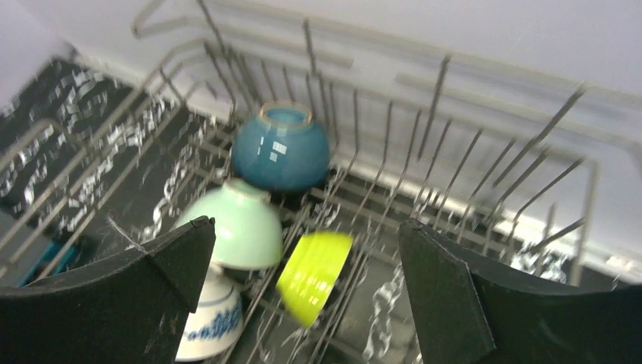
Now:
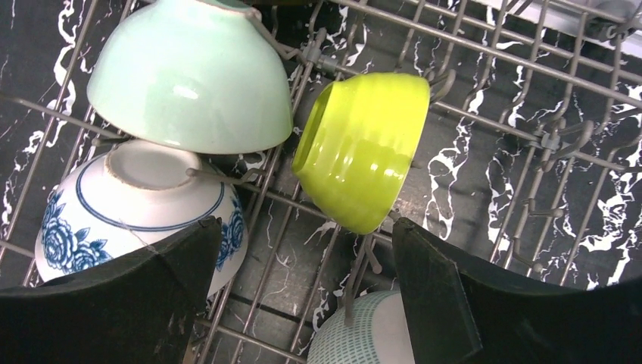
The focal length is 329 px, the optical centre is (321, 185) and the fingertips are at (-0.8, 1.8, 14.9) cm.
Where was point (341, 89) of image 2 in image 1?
[306, 237]
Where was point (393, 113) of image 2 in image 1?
[329, 251]
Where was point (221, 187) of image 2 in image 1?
[231, 288]
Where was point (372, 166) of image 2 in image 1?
[314, 280]
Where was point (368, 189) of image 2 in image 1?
[311, 293]
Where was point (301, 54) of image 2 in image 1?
[294, 217]
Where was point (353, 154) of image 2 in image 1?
[304, 272]
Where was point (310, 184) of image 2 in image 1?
[282, 291]
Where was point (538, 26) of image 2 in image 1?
[439, 210]
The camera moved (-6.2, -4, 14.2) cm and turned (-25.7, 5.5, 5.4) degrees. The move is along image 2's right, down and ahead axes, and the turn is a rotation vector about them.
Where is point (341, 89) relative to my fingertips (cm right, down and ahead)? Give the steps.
Same point in image 1: (306, 237)
Lens distortion: small
Corrected for the turn = (306, 237) rotated by (25.7, -5.5, -5.4) degrees = (271, 89)
Shift in x = 271 - 341 = -70 px
Pixels from centre = 271 - 321 = -50 px
Depth = (focal length · move right - pixels from centre · move ahead) / shift = (329 · (-6.2) - (-50) · 14.2) / (-70) = (-2039.8 - (-710)) / (-70) = -1329.8 / (-70) = 19.0 cm
Right of the camera = (x - centre x) · depth / focal length = (341 - 321) · 19.0 / 329 = 1.2 cm
Down from the camera = (y - centre y) · depth / focal length = (89 - 185) · 19.0 / 329 = -5.5 cm
From the fingertips = (right, down, depth) - fingertips = (1.2, -5.5, 19.0) - (-0.8, 1.8, 14.9) = (2.0, -7.3, 4.1) cm
Between the fingers? no
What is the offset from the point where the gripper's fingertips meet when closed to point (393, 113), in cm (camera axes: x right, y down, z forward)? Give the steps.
Same point in image 1: (329, 251)
Lens distortion: small
Corrected for the turn = (329, 251) rotated by (25.7, -5.5, -5.4) degrees = (296, 101)
Shift in x = 296 - 393 = -97 px
Pixels from centre = 296 - 321 = -25 px
Depth = (focal length · move right - pixels from centre · move ahead) / shift = (329 · (-6.2) - (-25) · 14.2) / (-97) = (-2039.8 - (-355)) / (-97) = -1684.8 / (-97) = 17.4 cm
Right of the camera = (x - centre x) · depth / focal length = (393 - 321) · 17.4 / 329 = 3.8 cm
Down from the camera = (y - centre y) · depth / focal length = (113 - 185) · 17.4 / 329 = -3.8 cm
From the fingertips = (right, down, depth) - fingertips = (3.8, -3.8, 17.4) - (-0.8, 1.8, 14.9) = (4.6, -5.6, 2.5) cm
Between the fingers? no
